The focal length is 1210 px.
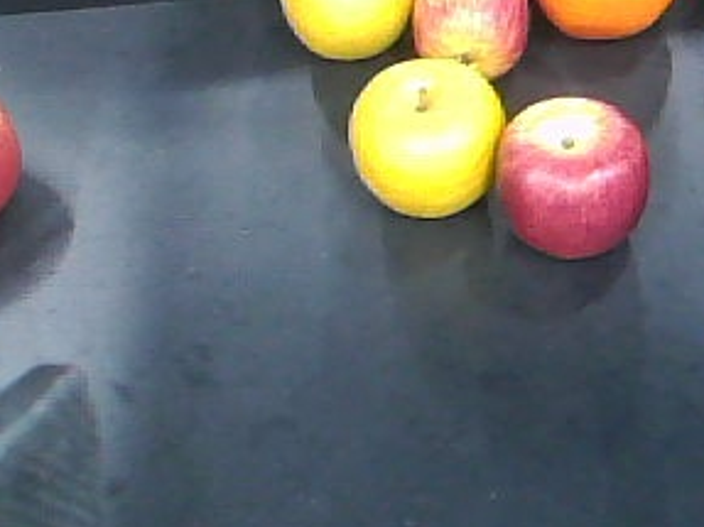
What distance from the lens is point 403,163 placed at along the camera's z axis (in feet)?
1.963

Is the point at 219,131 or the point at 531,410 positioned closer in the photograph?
the point at 531,410

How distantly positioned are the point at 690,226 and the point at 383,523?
21.9 centimetres

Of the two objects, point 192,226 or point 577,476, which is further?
point 192,226

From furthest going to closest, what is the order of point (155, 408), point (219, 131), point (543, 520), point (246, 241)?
point (219, 131) > point (246, 241) > point (155, 408) > point (543, 520)

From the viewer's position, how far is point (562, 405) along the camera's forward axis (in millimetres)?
558

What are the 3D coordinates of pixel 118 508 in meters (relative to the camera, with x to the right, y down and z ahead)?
(-0.099, 0.105, 0.557)

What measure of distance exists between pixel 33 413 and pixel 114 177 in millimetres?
589

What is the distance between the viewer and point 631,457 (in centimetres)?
53.7

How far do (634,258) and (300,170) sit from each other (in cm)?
19.0

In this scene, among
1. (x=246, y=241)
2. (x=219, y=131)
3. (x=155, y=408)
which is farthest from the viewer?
(x=219, y=131)

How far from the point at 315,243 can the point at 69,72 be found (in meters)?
0.213

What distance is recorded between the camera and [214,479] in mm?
559

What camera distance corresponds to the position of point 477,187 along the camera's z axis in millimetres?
608

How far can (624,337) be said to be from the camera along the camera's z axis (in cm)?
57.7

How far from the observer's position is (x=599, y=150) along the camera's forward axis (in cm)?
56.6

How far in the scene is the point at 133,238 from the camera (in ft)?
2.147

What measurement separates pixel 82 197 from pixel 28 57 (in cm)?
13.1

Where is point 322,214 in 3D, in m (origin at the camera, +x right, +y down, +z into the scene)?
(-0.016, -0.026, 0.649)

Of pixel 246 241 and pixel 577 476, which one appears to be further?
pixel 246 241

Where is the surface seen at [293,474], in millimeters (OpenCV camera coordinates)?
(-25, 92, 555)

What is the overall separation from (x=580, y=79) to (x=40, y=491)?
0.616 m

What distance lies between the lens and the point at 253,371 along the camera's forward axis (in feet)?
1.943
